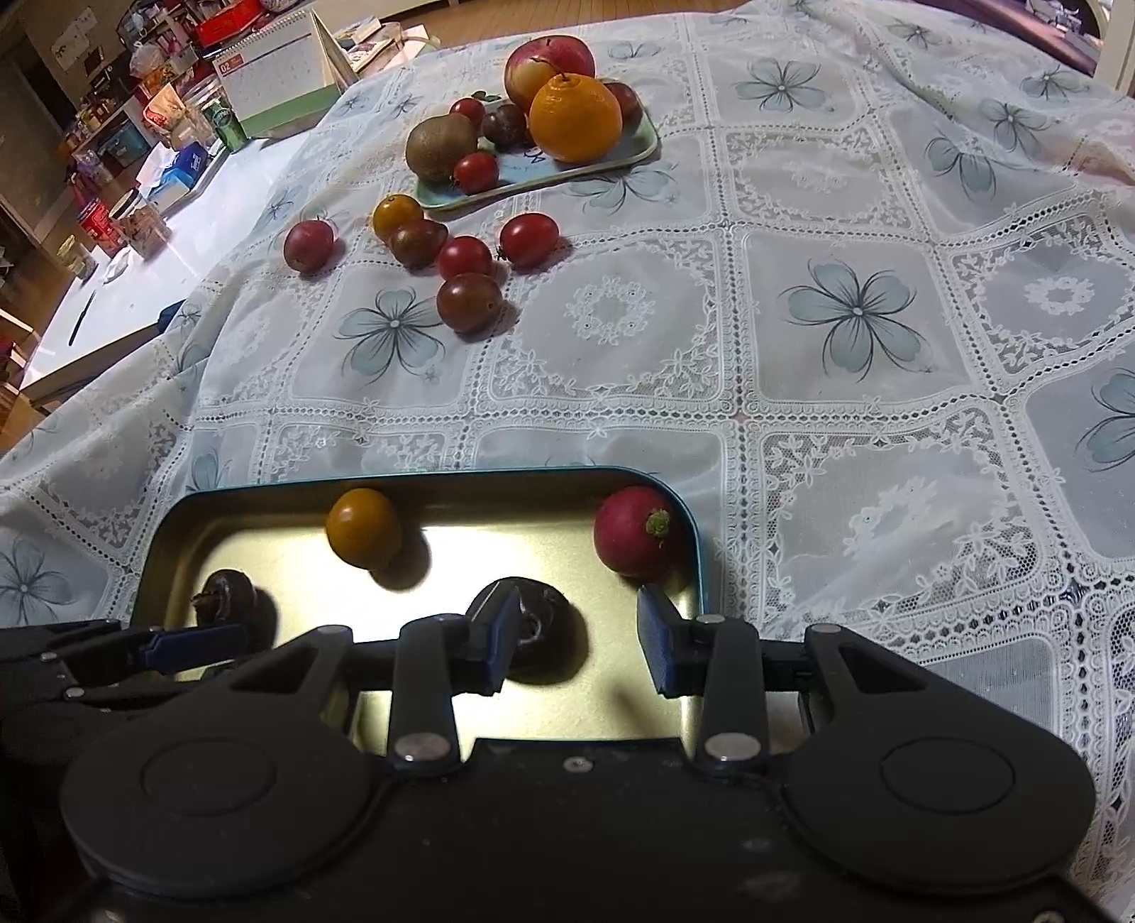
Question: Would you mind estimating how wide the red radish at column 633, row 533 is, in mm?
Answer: The real-world width of the red radish at column 633, row 533 is close to 36 millimeters.

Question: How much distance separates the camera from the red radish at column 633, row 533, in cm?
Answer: The estimated depth of the red radish at column 633, row 533 from the camera is 20.4 centimeters.

